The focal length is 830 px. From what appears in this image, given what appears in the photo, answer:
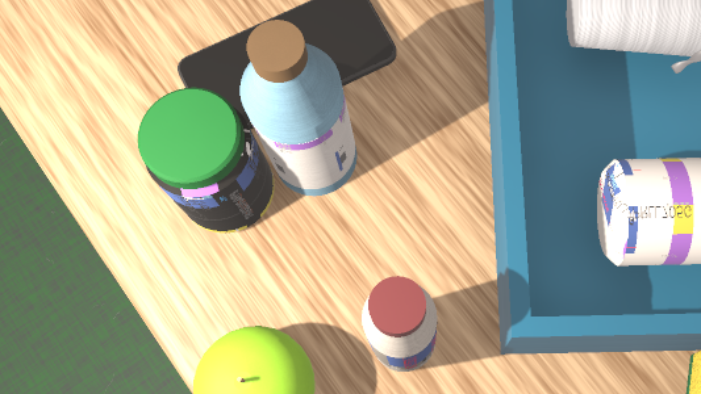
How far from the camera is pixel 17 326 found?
4.058 feet

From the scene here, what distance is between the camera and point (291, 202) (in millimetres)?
581

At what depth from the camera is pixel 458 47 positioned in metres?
0.606

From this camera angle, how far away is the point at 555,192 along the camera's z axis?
563 millimetres

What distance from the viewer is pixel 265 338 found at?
49.6 centimetres

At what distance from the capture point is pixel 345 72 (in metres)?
0.599

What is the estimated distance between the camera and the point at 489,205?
22.33 inches

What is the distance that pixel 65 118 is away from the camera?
61.6cm
